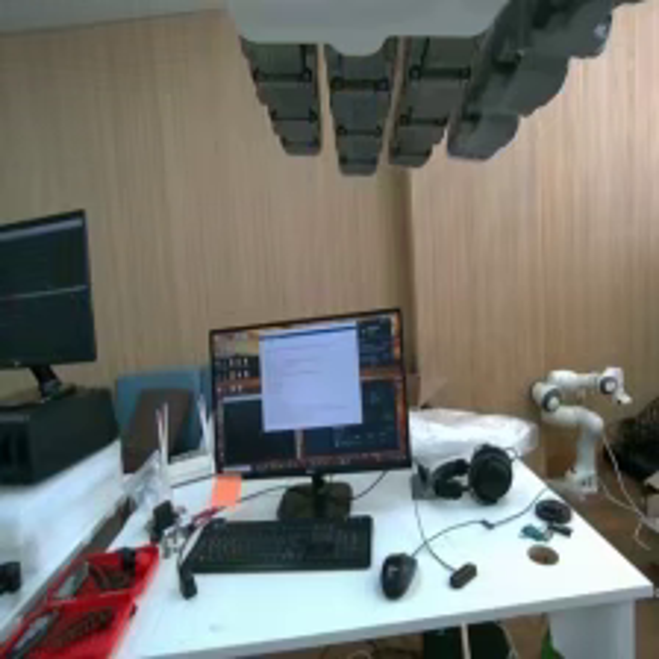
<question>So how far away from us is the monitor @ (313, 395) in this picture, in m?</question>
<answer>1.100 metres</answer>
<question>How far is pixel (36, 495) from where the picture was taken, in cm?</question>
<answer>102.2 centimetres</answer>
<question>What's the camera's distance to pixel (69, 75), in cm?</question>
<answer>275.9 centimetres</answer>
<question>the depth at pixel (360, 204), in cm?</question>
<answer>280.3 centimetres</answer>
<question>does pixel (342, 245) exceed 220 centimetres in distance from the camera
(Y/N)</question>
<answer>Y</answer>
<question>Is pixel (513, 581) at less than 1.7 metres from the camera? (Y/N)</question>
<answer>Y</answer>
